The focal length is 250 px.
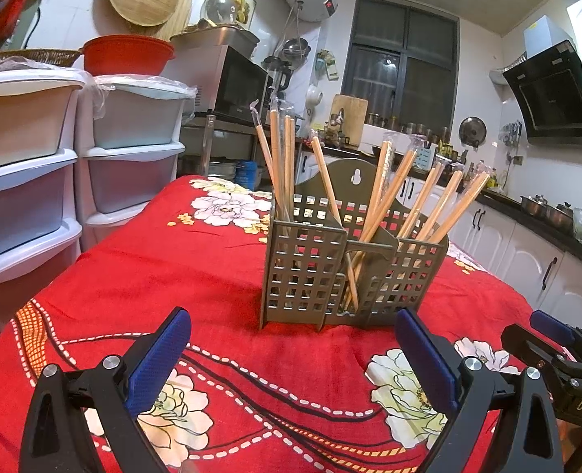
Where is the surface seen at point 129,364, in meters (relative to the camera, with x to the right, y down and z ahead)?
(-0.053, 0.042, 0.062)

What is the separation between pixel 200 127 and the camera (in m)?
0.73

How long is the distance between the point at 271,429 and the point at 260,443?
0.043 ft

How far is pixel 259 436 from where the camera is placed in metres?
0.12

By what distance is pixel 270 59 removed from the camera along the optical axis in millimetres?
1125

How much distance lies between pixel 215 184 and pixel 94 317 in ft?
1.59

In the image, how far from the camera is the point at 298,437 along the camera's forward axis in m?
0.13

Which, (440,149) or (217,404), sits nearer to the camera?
(217,404)

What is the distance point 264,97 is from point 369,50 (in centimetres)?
184.9

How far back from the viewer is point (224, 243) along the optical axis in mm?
376

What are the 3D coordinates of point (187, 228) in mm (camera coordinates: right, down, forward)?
(-174, -14, 399)

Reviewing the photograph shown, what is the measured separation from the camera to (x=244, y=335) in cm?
21.1

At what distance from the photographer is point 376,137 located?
2126mm

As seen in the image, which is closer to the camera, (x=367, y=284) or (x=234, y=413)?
(x=234, y=413)

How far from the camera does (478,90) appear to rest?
1634 millimetres

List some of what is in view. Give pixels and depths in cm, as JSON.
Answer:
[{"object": "red flowered tablecloth", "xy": [194, 263], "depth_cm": 30.1}, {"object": "red basin", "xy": [129, 59], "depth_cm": 40.7}, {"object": "grey lattice utensil holder", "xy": [344, 274], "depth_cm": 22.1}]

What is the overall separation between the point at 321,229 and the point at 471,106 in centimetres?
261.7

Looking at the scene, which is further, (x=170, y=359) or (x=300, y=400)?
(x=300, y=400)
